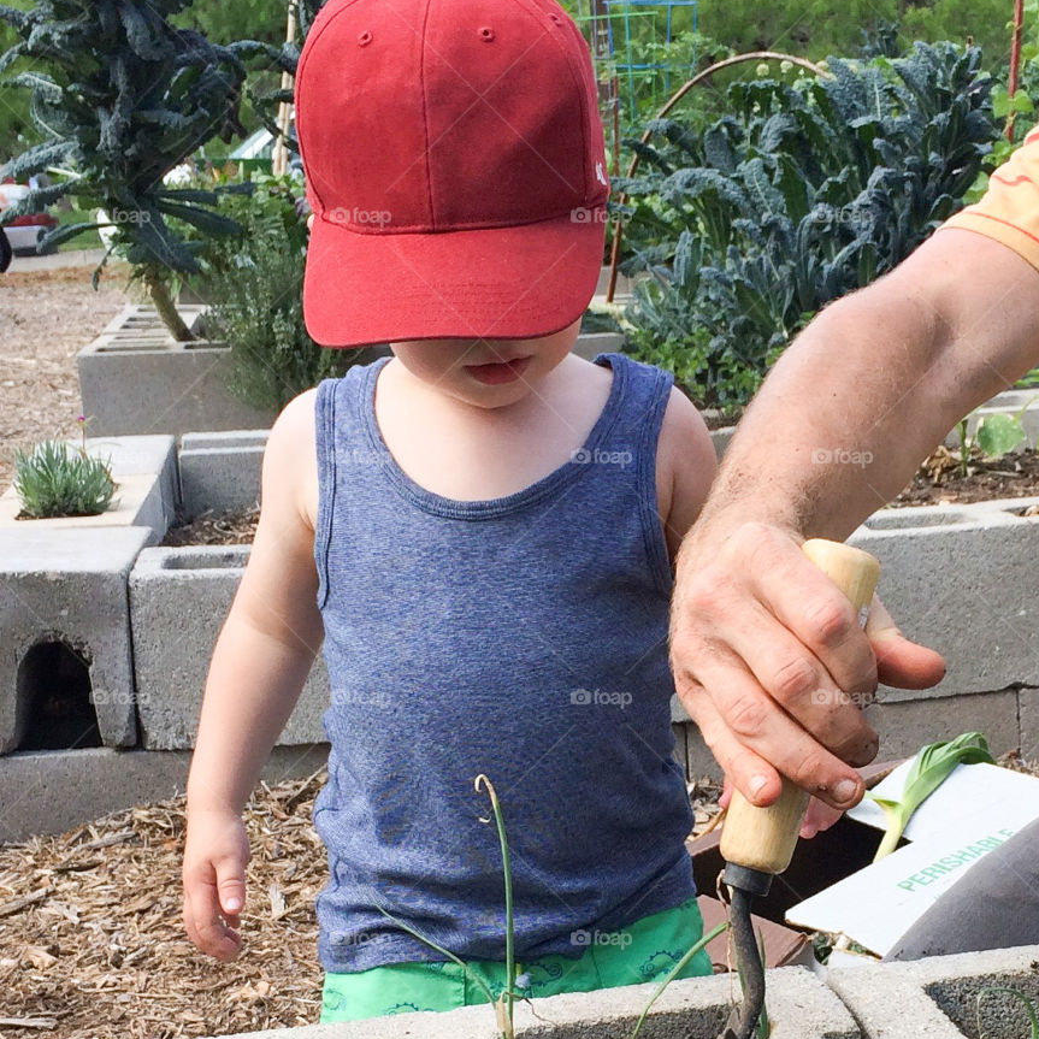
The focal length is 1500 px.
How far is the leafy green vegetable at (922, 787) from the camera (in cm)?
305.3
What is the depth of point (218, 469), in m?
4.89
